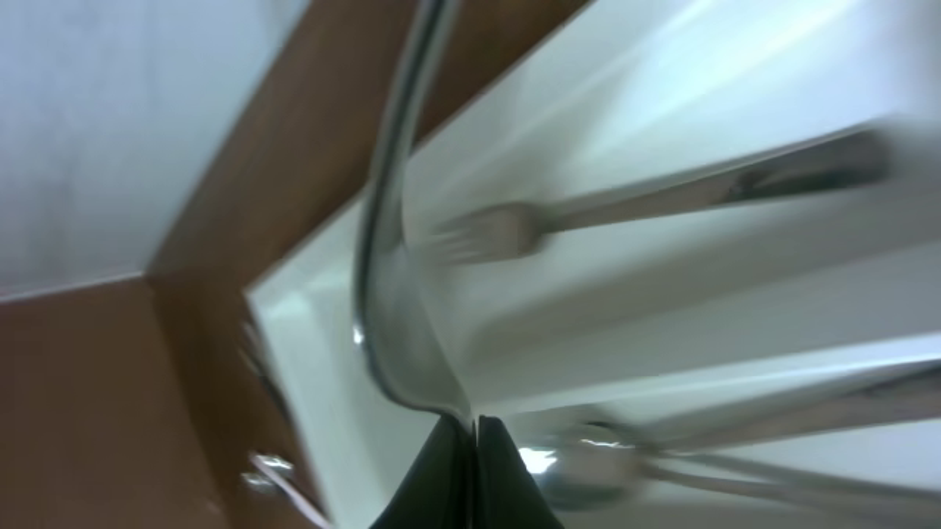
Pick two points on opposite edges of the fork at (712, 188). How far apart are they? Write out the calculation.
Physical size ≈ 18.2 cm
Opposite edges: (436, 248), (888, 150)
Size in pixels = √((888 - 436)² + (248 - 150)²) = 463 px
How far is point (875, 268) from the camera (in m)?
0.143
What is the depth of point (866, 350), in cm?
14.9
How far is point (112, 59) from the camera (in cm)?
30.5
